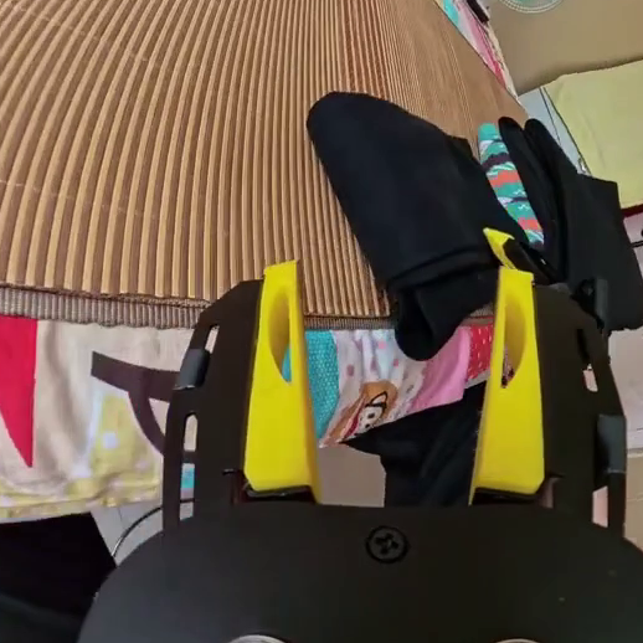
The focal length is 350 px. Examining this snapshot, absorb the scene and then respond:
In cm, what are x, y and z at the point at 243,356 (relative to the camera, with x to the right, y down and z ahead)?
(-2.1, 1.0, 9.4)

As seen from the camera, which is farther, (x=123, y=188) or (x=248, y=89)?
(x=248, y=89)

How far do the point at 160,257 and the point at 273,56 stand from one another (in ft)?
0.59

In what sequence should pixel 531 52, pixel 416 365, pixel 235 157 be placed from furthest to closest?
pixel 531 52 > pixel 416 365 > pixel 235 157

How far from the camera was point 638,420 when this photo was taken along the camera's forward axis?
4.638 ft

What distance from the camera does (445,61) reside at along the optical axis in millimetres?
490

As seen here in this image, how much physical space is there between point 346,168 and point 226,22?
0.14m

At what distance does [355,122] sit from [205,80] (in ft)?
0.33

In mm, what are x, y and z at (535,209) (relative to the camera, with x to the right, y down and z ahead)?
(315, -164, 434)

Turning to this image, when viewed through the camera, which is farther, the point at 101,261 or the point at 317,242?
the point at 317,242

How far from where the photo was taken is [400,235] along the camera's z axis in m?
0.21

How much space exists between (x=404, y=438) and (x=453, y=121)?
494mm

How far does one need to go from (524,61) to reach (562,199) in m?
1.64

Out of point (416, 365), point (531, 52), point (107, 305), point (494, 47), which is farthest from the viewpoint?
point (531, 52)

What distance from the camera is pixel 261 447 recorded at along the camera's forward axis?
0.249 ft

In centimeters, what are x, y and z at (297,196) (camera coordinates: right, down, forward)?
(-1.8, -7.8, 21.5)

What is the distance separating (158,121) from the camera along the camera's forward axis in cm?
15.4

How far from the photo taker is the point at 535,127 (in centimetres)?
43.7

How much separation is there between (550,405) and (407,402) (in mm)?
221

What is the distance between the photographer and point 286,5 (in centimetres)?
22.9

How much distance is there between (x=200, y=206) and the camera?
0.554 ft

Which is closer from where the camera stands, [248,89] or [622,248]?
[248,89]

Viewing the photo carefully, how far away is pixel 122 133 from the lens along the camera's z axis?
141mm
